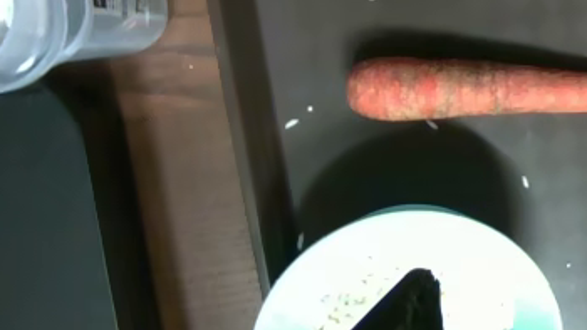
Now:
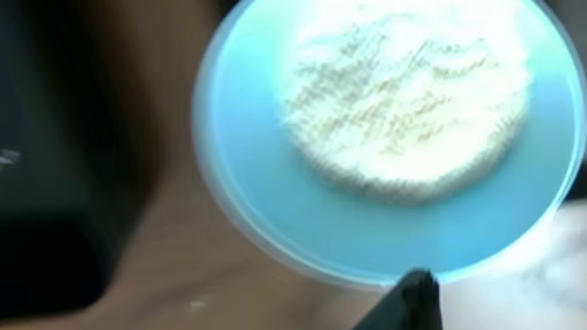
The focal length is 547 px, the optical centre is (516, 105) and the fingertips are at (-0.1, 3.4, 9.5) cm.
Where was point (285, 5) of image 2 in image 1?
[320, 267]
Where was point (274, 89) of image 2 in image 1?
out of view
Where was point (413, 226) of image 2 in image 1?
out of view
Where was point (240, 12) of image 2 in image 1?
[284, 279]
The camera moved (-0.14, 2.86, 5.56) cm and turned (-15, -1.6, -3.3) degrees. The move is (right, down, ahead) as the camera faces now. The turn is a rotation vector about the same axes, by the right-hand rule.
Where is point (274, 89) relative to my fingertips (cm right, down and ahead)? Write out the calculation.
In image 1: out of view, so can't triangulate
Estimated depth ≈ 19.2 cm
Right of the camera = (x - centre x) * depth / focal length = (274 - 516) * 19.2 / 547 = -8.5 cm
Down from the camera = (y - centre y) * depth / focal length = (89 - 105) * 19.2 / 547 = -0.6 cm
Offset = (right, down, depth) - fingertips = (-8.5, -0.6, 19.2) - (-0.1, 3.4, 9.5) = (-8.4, -4.0, 9.7) cm
Would the fingertips close on that exact spot? no
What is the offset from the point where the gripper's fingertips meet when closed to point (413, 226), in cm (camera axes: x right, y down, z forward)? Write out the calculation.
In image 1: out of view, so can't triangulate
Estimated depth ≈ 20.7 cm
Right of the camera = (x - centre x) * depth / focal length = (413 - 516) * 20.7 / 547 = -3.9 cm
Down from the camera = (y - centre y) * depth / focal length = (226 - 105) * 20.7 / 547 = 4.6 cm
Offset = (right, down, depth) - fingertips = (-3.9, 4.6, 20.7) - (-0.1, 3.4, 9.5) = (-3.8, 1.2, 11.2) cm
Would the fingertips close on that exact spot? no
